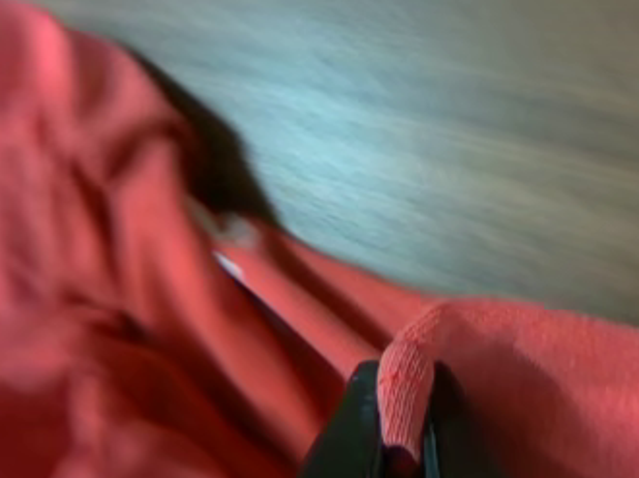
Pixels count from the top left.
Estimate how far the red cloth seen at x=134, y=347 sits to the left or right of the gripper tips. [centimetres]
Answer:
7.9 left
Give the along-axis distance from the fingertip plane to the red cloth. [centimetres] Digits only.
Answer:
6.5
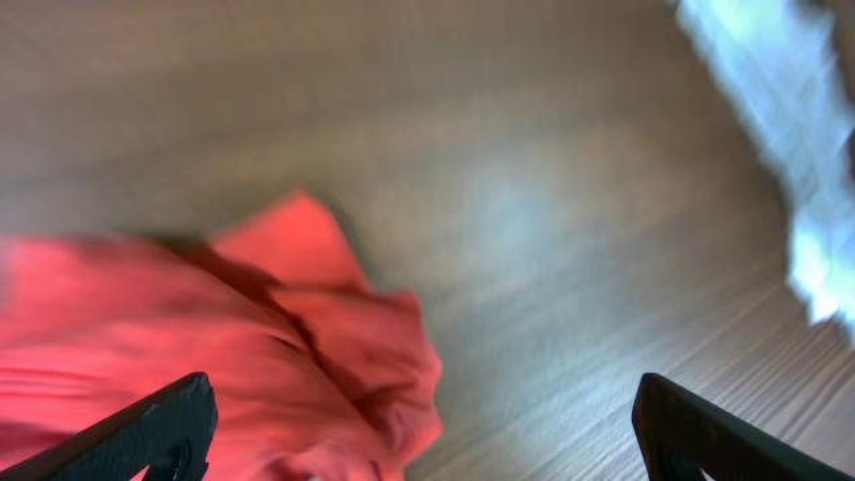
Estimate how far the red cloth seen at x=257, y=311 sits to the left or right of the gripper tips. [centimetres]
Answer:
9.1 left
Give the along-axis distance from the fingertip plane to the red cloth. [centimetres] Digits only.
Answer:
12.1
